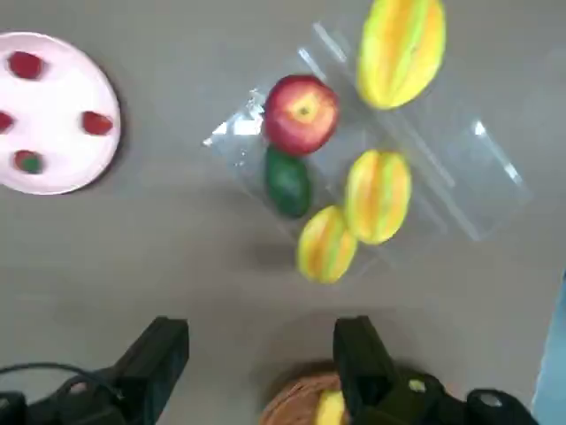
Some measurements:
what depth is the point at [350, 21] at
I'd estimate 18.0 in.
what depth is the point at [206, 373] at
I'd estimate 21.6 in.
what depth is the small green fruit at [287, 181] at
I'd estimate 16.2 in.
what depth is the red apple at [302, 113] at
I'd estimate 12.7 in.
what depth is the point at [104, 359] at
I'd estimate 20.9 in.
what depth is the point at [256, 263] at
I'd estimate 20.3 in.
